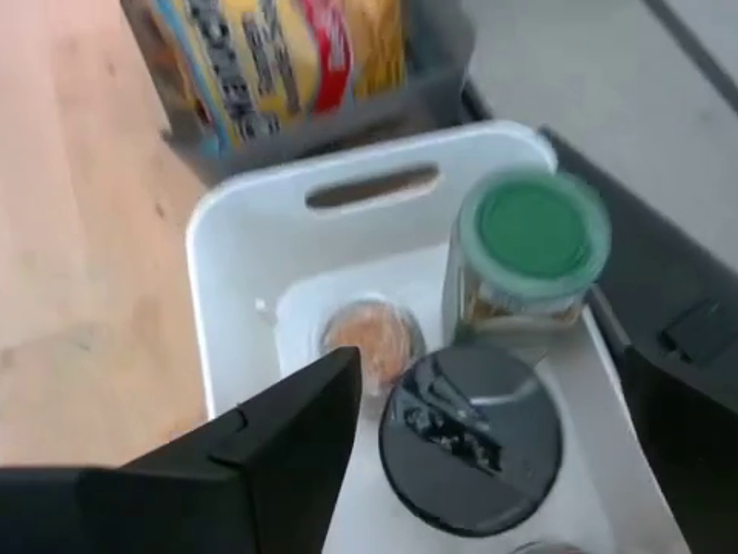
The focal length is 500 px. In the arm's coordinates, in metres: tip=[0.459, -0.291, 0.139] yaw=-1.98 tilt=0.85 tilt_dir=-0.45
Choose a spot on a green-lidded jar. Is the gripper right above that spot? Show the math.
Green-lidded jar: at (529, 245)
Going straight down, the gripper lands at: (453, 457)
Error right in the picture ≈ 0.015 m
Error up in the picture ≈ 0.043 m
Picture right, in the arm's axes = (cos(yaw), sin(yaw)) = (cos(-1.98), sin(-1.98)) = (-0.398, -0.917)
Picture up, in the arm's axes = (-sin(yaw), cos(yaw)) = (0.917, -0.398)
Move = error right · picture right + error up · picture up = 0.015 · (-0.398, -0.917) + 0.043 · (0.917, -0.398) = (0.033, -0.031) m
New position = tip + move = (0.459, -0.291) + (0.033, -0.031) = (0.492, -0.322) m
Distance to move = √(0.033² + (-0.031)²) = 0.045 m
Lined up (within 0.02 m)? 0.045 ≥ 0.02, so no
